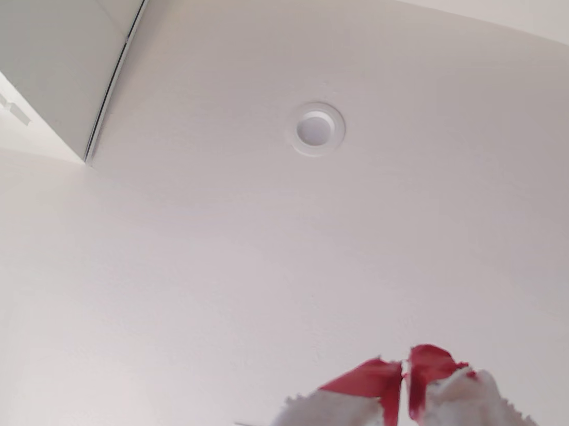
Q1. Estimate depth: point column 561, row 10. Measure in centimeters. Number only.
A1. 72.6

Q2. Depth estimate for point column 429, row 3, please. Measure in centimeters. Number only.
A2. 79.4

Q3. Range to point column 125, row 323, in centimeters? Number only.
A3. 73.6

Q4. Is point column 537, row 32 more distant from the camera than 32 cm? Return a boolean.
A4. True

Q5. In this picture, how far from the camera is point column 196, row 397, in centimeters? Number only.
A5. 71.4

